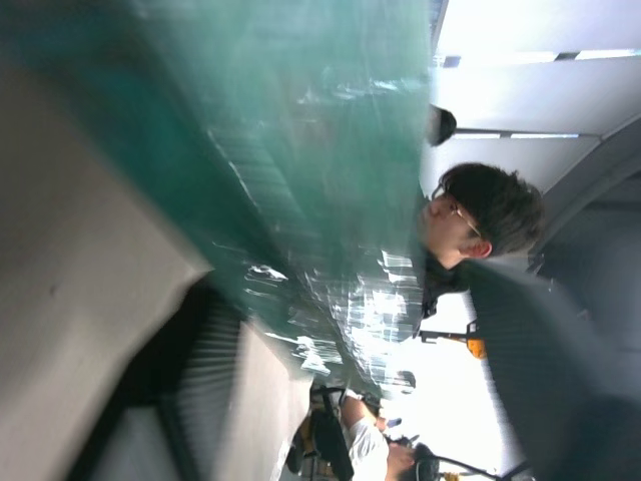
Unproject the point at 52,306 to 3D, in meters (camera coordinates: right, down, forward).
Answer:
(-0.061, 0.014, 0.088)

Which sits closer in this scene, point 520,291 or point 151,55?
point 151,55

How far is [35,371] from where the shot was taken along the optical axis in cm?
8.5

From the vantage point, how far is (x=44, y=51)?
66mm

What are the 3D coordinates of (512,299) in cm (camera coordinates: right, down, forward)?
(4.1, 1.2, 8.3)

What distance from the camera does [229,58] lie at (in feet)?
0.209

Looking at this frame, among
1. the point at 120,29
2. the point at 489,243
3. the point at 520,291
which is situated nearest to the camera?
the point at 120,29

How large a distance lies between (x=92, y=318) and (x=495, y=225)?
0.832 meters

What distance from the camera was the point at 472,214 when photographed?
2.698ft

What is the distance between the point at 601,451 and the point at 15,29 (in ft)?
0.413

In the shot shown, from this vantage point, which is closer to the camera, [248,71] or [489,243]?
[248,71]

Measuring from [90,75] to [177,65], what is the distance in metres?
0.017

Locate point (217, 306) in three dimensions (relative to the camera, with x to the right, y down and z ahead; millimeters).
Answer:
(-21, 13, 80)

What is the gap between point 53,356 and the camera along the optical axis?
8.9 cm

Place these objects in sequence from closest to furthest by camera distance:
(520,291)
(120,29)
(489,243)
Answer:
(120,29) → (520,291) → (489,243)

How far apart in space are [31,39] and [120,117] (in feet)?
0.068

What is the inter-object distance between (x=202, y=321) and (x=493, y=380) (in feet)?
0.194

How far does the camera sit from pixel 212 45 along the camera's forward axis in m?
0.062

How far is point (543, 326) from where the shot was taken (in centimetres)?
7.4

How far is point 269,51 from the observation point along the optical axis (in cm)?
6.8

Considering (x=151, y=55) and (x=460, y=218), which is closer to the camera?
(x=151, y=55)

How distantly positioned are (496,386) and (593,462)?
0.064ft

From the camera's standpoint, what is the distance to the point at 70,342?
0.092m
